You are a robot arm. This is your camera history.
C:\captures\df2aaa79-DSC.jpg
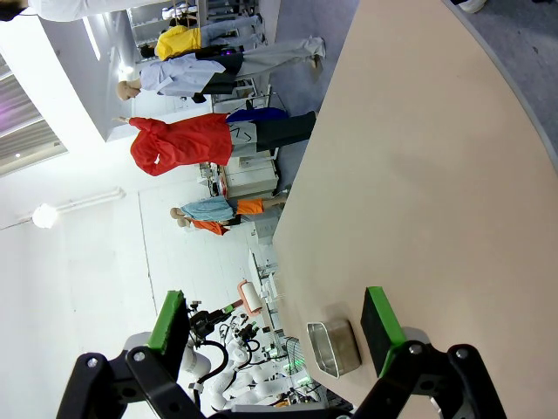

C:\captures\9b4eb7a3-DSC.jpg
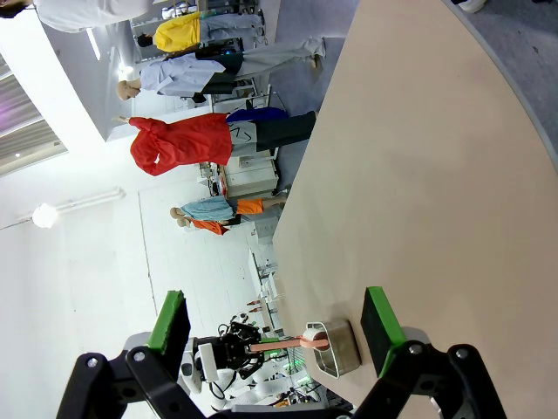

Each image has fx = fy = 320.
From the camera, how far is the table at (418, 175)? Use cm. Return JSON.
{"value_cm": 32.1}
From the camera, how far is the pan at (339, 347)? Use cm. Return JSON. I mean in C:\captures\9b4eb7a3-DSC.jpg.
{"value_cm": 57.8}
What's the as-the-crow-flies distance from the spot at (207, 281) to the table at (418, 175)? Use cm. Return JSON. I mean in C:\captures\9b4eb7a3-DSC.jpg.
{"value_cm": 469.5}
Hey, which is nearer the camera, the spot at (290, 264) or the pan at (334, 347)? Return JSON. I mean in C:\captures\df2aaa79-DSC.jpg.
{"value": "pan at (334, 347)"}
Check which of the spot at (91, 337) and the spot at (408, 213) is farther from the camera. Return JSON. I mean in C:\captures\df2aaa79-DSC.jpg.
{"value": "spot at (91, 337)"}
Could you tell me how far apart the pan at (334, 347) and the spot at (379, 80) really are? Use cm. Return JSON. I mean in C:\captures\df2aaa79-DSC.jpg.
{"value_cm": 47.9}
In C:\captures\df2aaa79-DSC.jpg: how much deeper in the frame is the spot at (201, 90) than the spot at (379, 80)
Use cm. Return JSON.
{"value_cm": 165.0}
